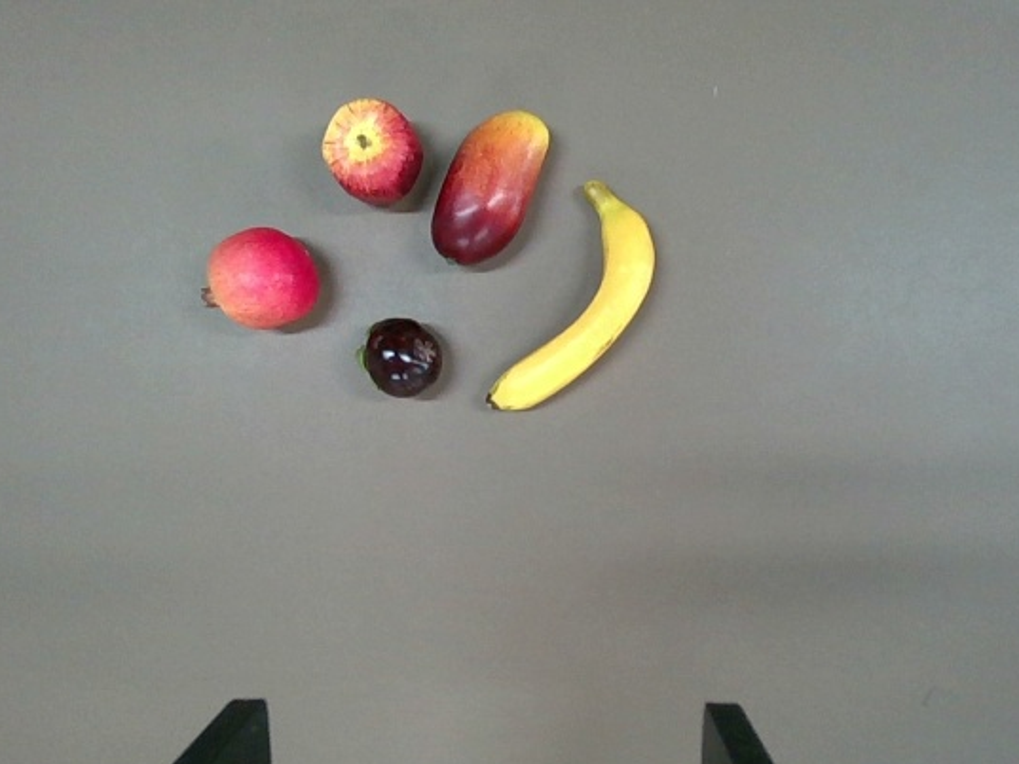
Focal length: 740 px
Looking at the frame, which way is the apple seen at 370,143 from the plain red round fruit seen at 262,273, up or down?

Up.

Does the small dark round fruit seen at 401,355 have a width larger than 10 centimetres? True or false?

False.

Would the plain red round fruit seen at 262,273 be too wide to fit between fingers spread 3 centimetres apart? True or false?

True.

Taking the banana as the reference point, is the plain red round fruit seen at 262,273 to the right or to the left in the picture?

Left.

